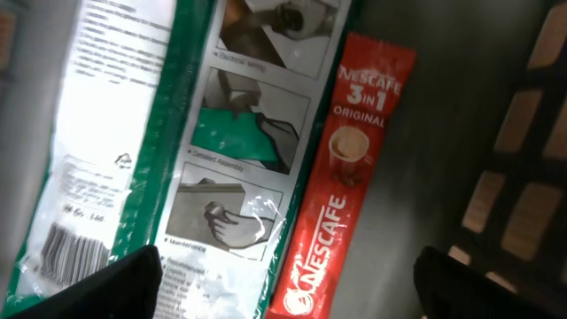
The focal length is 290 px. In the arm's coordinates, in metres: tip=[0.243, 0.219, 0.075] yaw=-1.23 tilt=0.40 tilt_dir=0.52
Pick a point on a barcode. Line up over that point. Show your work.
Barcode: pixel (75, 255)
Spot straight below the gripper: (291, 216)
Error right in the picture ~ -0.116 m
Error up in the picture ~ -0.024 m
Picture right, in the arm's axes = (cos(yaw), sin(yaw)) = (cos(-1.23), sin(-1.23)) = (0.334, -0.942)
Picture up, in the arm's axes = (-sin(yaw), cos(yaw)) = (0.942, 0.334)
Move = error right * picture right + error up * picture up = -0.116 * (0.334, -0.942) + (-0.024) * (0.942, 0.334) = (-0.061, 0.101) m
Target = tip + move = (0.243, 0.219) + (-0.061, 0.101) = (0.182, 0.320) m
Length of the move = sqrt((-0.061)**2 + 0.101**2) = 0.118 m
Lined up already (within 0.02 m)? 0.118 >= 0.02, so no
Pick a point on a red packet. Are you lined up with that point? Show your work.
Red packet: pixel (376, 63)
Spot straight below the gripper: (291, 216)
Error right in the picture ~ 0.041 m
Error up in the picture ~ 0.078 m
Picture right, in the arm's axes = (cos(yaw), sin(yaw)) = (cos(-1.23), sin(-1.23)) = (0.334, -0.942)
Picture up, in the arm's axes = (-sin(yaw), cos(yaw)) = (0.942, 0.334)
Move = error right * picture right + error up * picture up = 0.041 * (0.334, -0.942) + 0.078 * (0.942, 0.334) = (0.087, -0.013) m
Target = tip + move = (0.243, 0.219) + (0.087, -0.013) = (0.330, 0.206) m
Length of the move = sqrt(0.087**2 + (-0.013)**2) = 0.088 m
Lined up (within 0.02 m)? 0.088 >= 0.02, so no
